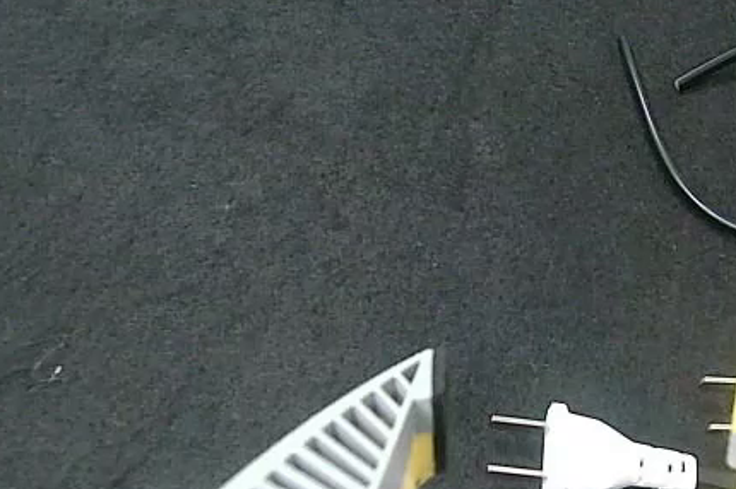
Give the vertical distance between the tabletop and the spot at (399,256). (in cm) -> About 0.0 cm.
